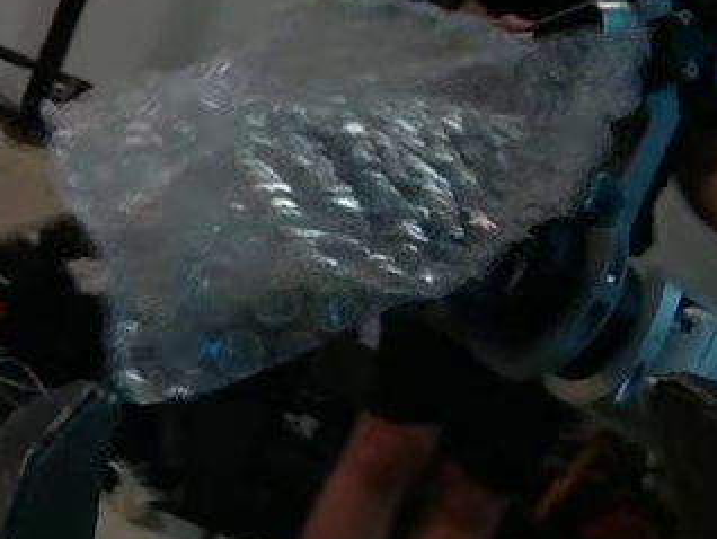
### What is the range offset of the surface at x=594, y=269 behind the surface at x=64, y=483? (Unit: meters)
about 0.198 meters

### Could you estimate how far the surface at x=82, y=456 is from the camera? (Unit: meters)
about 0.094 meters

### Guess how far the surface at x=634, y=319 is from the lens. (Unit: meters)
about 0.304 meters

### Give me the depth of the surface at x=609, y=294. (Unit: meters)
about 0.291 meters

### Along the viewing direction, how far away is the surface at x=393, y=458? (Unit: meters)
about 1.169 meters

### How far does the surface at x=366, y=458 lie from the point of view of this shot? (Unit: meters)
about 1.182 meters

### How far does the surface at x=634, y=319 sit from the surface at x=609, y=294? (Unit: meters)
about 0.019 meters

